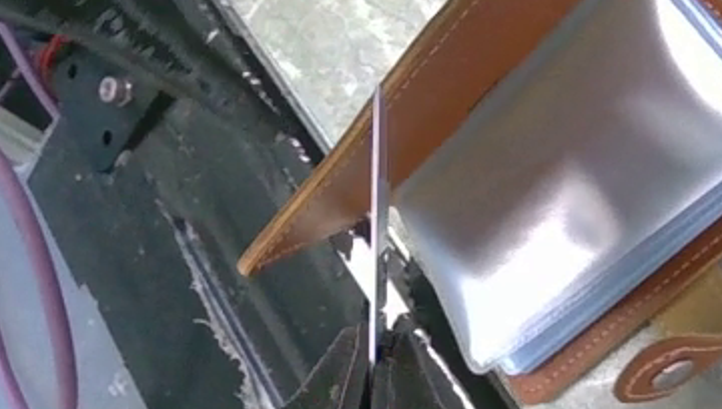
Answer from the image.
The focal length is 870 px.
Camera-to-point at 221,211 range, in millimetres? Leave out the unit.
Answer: 317
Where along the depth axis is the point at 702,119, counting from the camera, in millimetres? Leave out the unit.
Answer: 190
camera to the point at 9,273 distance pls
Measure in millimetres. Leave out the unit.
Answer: 406
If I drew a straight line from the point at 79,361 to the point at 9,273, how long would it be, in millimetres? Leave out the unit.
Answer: 70
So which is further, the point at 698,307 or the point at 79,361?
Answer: point at 79,361
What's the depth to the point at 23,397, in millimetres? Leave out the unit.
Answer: 385
